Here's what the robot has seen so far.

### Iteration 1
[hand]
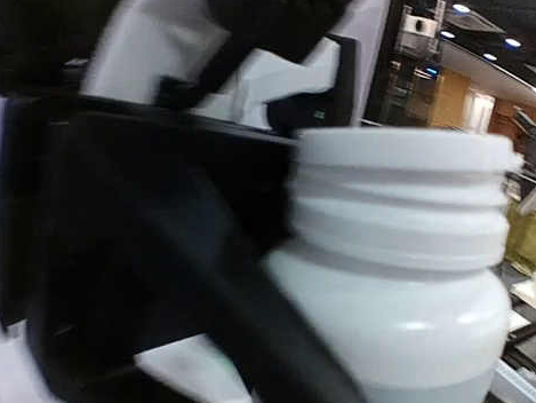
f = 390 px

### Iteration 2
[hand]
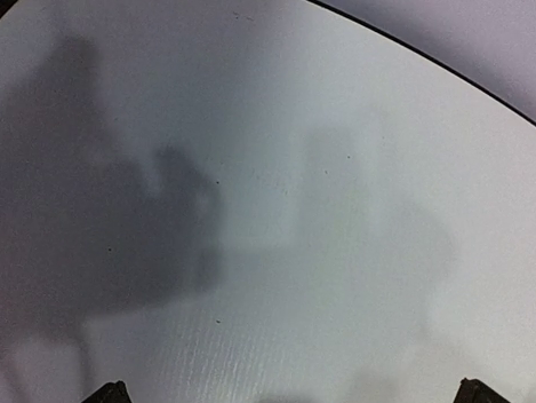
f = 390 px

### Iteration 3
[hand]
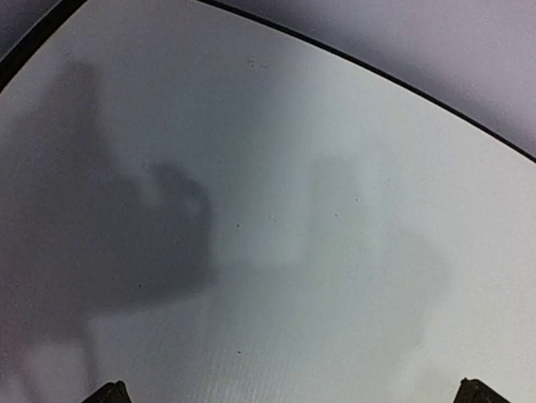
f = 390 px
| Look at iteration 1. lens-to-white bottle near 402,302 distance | 5.4 centimetres |
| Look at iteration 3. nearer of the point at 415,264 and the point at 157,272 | The point at 157,272 |
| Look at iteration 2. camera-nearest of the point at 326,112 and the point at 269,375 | The point at 269,375 |
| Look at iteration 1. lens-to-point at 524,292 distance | 84.0 centimetres |
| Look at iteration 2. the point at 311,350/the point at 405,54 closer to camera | The point at 311,350 |
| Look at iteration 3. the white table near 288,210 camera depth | 30.5 centimetres |
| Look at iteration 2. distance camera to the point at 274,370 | 21.9 centimetres |
